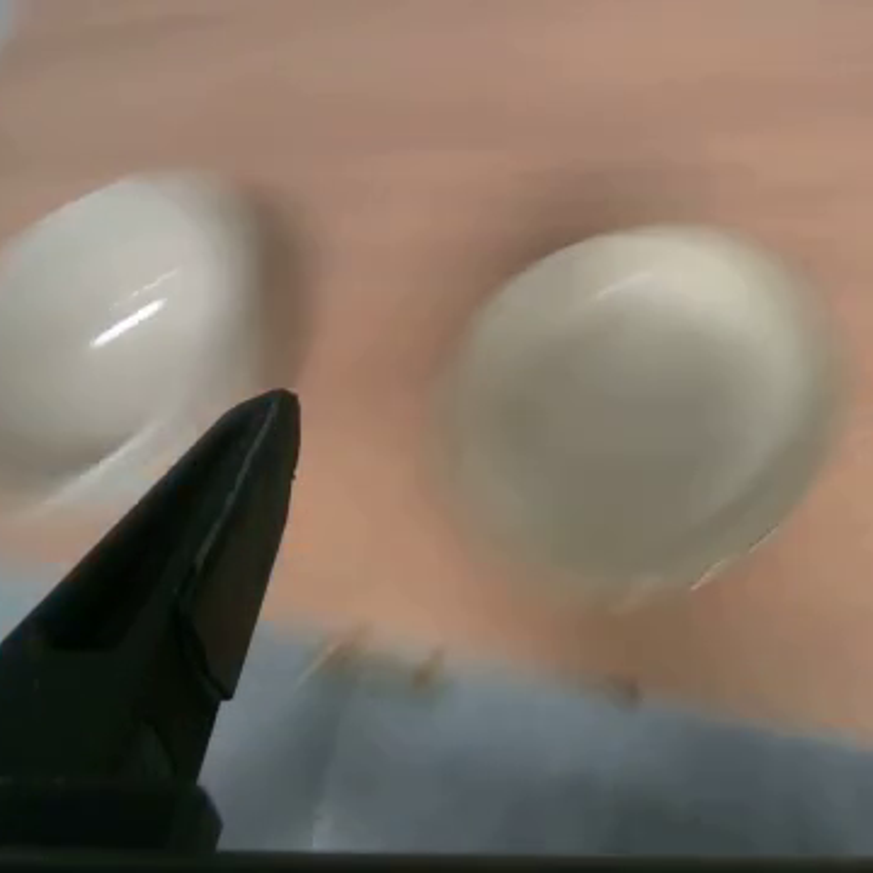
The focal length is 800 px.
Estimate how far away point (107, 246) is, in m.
0.41
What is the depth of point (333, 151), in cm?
42.4
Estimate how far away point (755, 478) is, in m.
0.27
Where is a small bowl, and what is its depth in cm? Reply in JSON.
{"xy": [638, 411], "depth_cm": 29.3}
